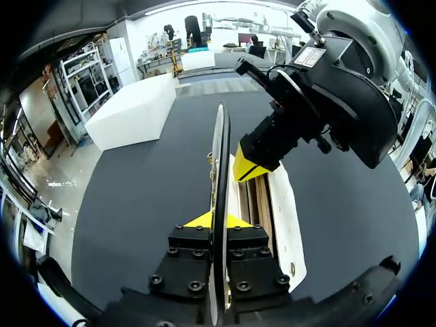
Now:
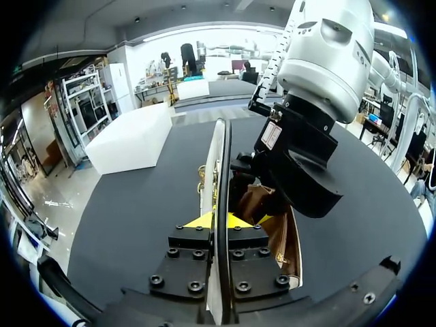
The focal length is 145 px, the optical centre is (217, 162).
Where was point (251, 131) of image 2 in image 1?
[259, 106]
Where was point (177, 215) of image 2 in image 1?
[183, 192]
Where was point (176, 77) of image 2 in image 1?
[180, 48]
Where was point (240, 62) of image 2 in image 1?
[247, 35]
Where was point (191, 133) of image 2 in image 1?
[196, 104]
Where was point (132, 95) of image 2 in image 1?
[134, 68]
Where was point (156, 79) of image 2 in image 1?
[159, 51]
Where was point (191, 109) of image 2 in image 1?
[196, 80]
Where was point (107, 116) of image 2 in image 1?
[109, 91]
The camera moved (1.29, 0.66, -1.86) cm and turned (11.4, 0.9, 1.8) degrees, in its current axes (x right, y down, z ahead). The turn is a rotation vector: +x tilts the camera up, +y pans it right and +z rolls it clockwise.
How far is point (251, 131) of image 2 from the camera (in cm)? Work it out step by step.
Same point in image 1: (259, 106)
Lens distortion: too large to triangulate
Depth ≈ 63.6 cm
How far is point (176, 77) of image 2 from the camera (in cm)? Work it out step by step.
Same point in image 1: (180, 48)
Lens distortion: too large to triangulate
Depth ≈ 415.9 cm
